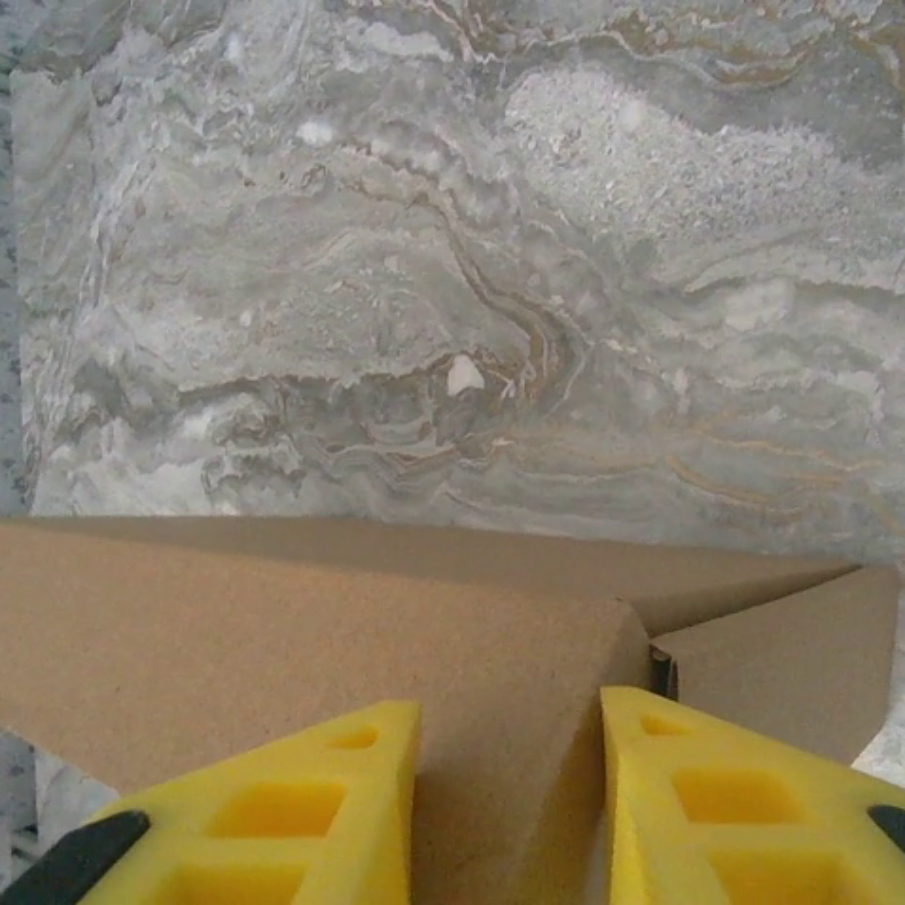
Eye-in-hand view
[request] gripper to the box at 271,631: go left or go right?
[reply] Left, I think.
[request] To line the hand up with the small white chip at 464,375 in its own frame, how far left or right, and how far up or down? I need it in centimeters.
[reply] Move 1.6 centimeters left and 4.0 centimeters down.
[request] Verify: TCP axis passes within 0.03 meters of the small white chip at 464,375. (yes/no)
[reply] No
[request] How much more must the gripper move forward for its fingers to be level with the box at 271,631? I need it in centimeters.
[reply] Still 3.3 centimeters.
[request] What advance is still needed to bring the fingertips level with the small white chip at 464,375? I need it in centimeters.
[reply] Close to 24.7 centimeters.
